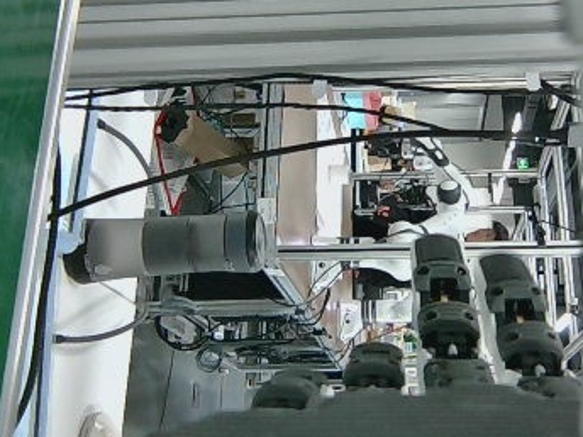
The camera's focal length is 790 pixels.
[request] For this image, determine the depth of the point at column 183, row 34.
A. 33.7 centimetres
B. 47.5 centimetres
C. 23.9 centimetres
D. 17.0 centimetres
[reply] B
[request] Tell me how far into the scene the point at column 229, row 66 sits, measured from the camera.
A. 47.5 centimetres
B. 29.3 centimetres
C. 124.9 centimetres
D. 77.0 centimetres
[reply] A
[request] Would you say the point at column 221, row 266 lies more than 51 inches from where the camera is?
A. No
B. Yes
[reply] A
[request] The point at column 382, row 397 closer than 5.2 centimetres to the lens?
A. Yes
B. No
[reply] B
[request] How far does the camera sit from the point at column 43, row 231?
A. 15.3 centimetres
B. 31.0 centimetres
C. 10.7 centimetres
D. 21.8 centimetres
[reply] B
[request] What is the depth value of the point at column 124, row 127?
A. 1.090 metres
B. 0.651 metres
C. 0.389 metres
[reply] A
